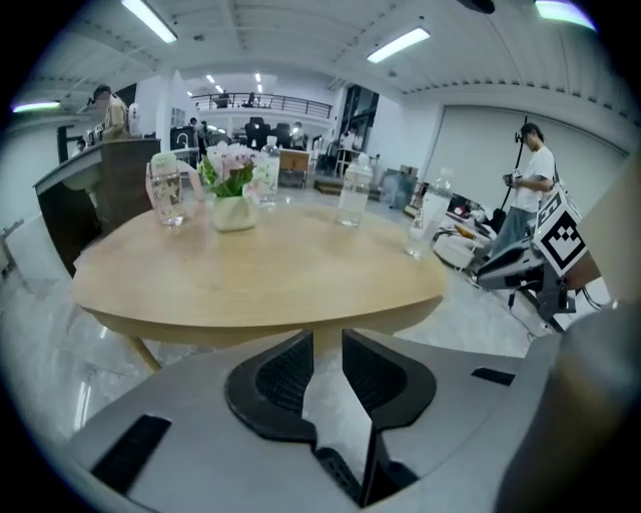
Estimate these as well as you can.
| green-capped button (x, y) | not in frame |
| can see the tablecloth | no |
| the spot at pixel (x=315, y=221) or the spot at pixel (x=350, y=291) in front | the spot at pixel (x=350, y=291) |
| more distant of the small vase / the spot at pixel (x=374, y=318) | the small vase |
